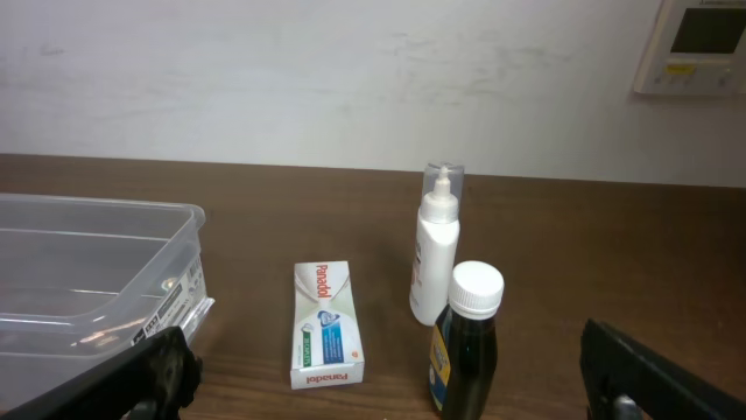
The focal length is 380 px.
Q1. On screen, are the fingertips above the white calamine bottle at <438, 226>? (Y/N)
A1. N

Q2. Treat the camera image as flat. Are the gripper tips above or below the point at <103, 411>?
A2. above

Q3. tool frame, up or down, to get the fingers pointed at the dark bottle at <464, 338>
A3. down

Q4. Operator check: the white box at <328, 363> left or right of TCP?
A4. left

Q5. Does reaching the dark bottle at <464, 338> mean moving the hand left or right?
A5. right

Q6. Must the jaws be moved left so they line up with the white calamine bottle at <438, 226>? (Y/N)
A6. N

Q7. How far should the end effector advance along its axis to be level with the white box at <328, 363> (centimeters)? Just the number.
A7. 12

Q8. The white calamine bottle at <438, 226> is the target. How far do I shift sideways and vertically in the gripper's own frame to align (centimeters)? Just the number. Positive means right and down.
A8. (5, 6)

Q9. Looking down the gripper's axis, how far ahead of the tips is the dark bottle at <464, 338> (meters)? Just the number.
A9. 0.09

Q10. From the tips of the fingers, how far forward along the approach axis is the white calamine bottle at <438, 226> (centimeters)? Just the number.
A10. 18

